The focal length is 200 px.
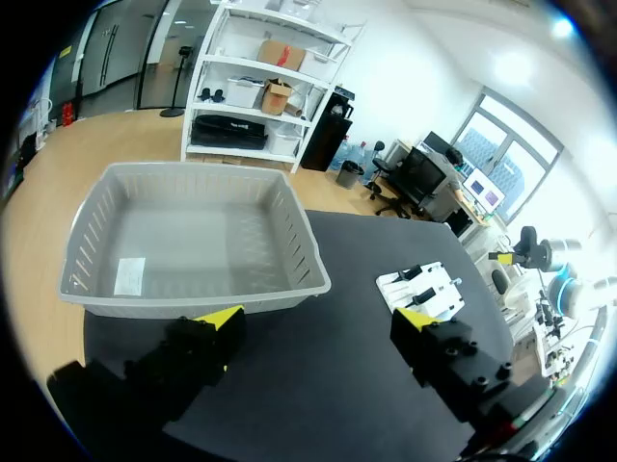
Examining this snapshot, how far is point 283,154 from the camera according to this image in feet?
6.267

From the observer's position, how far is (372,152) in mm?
2380

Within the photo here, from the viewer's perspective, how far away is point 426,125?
2.360m

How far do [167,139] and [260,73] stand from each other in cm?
119.7

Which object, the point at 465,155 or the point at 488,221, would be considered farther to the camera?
the point at 465,155

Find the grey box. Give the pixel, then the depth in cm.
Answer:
(312, 265), 25.3 cm

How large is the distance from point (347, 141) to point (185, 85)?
7.413 feet

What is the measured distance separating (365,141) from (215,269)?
2.573m

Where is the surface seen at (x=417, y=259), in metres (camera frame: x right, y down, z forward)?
(0.268, 0.065, 0.495)

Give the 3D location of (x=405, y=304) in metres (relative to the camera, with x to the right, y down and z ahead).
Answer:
(0.172, 0.136, 0.355)

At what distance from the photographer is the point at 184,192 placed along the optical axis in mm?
289

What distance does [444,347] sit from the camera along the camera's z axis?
6.3cm

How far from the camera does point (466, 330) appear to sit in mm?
68

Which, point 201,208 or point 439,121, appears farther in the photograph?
point 439,121

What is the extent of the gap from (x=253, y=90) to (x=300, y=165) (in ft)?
3.394

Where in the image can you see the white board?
(424,286)

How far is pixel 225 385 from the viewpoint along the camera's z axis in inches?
6.28

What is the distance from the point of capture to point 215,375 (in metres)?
0.067

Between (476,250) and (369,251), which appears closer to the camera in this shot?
(369,251)
